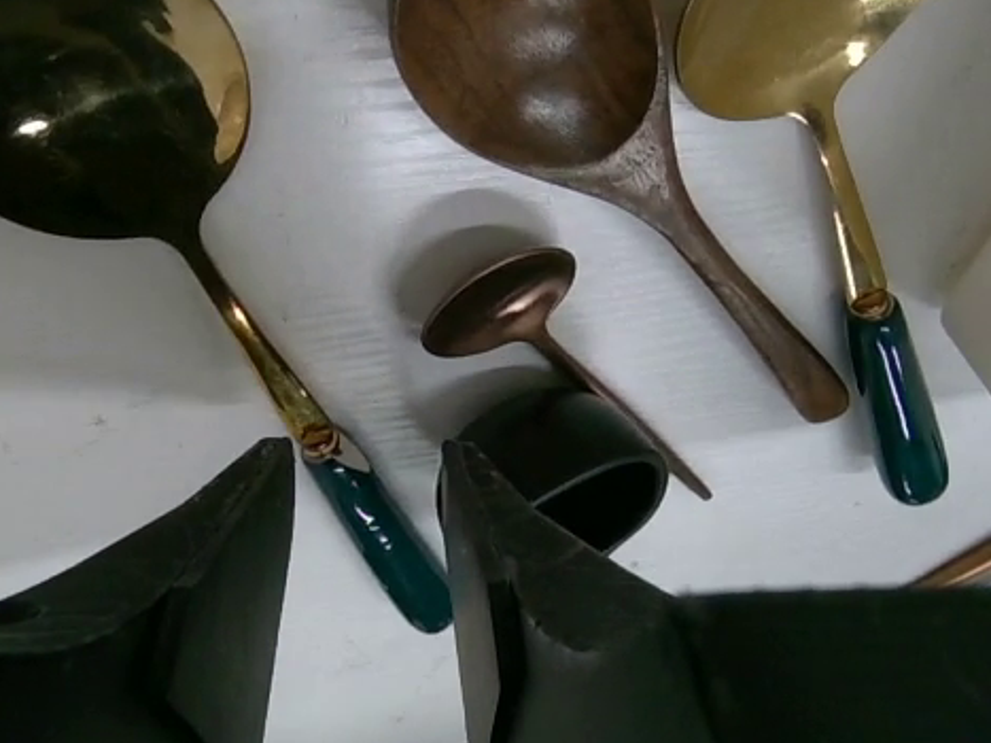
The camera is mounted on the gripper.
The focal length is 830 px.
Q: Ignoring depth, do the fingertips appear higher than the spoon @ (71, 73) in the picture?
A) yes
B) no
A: B) no
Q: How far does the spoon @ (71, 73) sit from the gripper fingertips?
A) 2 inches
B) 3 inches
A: B) 3 inches
